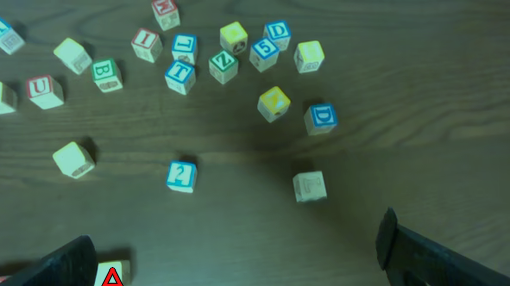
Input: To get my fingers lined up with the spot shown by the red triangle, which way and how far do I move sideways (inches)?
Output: Left: 5.0 inches
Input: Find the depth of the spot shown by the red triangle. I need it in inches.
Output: 11.6 inches
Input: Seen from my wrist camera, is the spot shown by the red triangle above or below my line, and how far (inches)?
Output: Down: 6.7 inches
